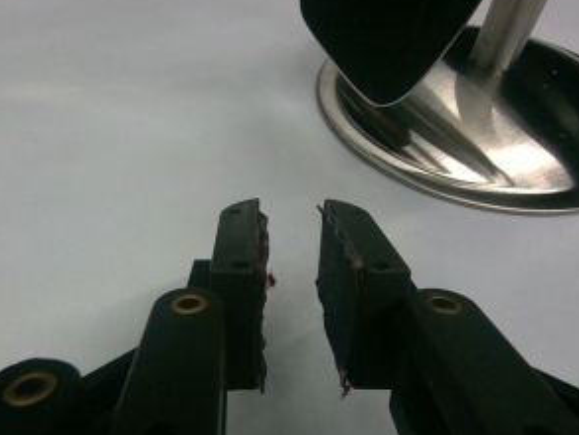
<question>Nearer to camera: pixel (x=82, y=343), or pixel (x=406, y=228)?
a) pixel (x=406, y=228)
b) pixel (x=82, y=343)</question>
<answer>b) pixel (x=82, y=343)</answer>
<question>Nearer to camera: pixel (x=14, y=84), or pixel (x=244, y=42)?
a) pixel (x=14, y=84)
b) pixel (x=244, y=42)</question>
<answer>a) pixel (x=14, y=84)</answer>
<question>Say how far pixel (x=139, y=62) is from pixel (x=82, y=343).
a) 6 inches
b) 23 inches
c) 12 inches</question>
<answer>a) 6 inches</answer>
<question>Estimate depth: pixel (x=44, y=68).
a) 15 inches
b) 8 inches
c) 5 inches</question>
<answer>b) 8 inches</answer>
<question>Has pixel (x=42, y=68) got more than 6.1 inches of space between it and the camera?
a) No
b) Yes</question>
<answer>b) Yes</answer>
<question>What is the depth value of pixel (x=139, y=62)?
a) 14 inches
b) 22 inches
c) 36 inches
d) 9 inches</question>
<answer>d) 9 inches</answer>
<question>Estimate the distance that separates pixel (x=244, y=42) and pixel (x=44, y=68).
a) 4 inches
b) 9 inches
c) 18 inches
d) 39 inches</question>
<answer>a) 4 inches</answer>
